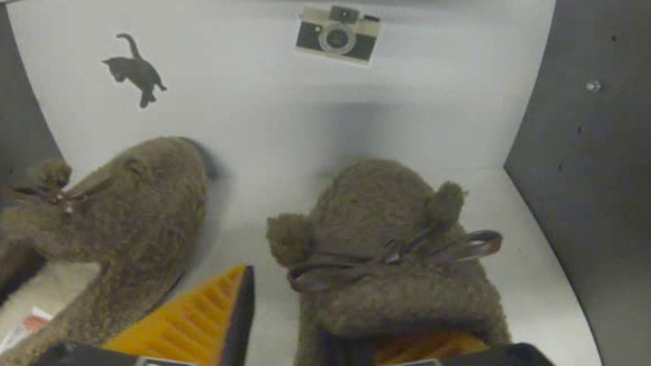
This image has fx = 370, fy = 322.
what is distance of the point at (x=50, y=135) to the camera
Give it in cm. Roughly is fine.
Roughly 22 cm from the viewpoint.
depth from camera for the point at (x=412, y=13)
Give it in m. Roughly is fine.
That's 0.18 m.
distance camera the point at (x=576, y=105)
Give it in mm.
I'd say 176 mm.
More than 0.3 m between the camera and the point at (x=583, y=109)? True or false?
false
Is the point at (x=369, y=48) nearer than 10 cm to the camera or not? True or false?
false
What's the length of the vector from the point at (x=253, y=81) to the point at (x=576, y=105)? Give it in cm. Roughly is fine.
About 19 cm apart.
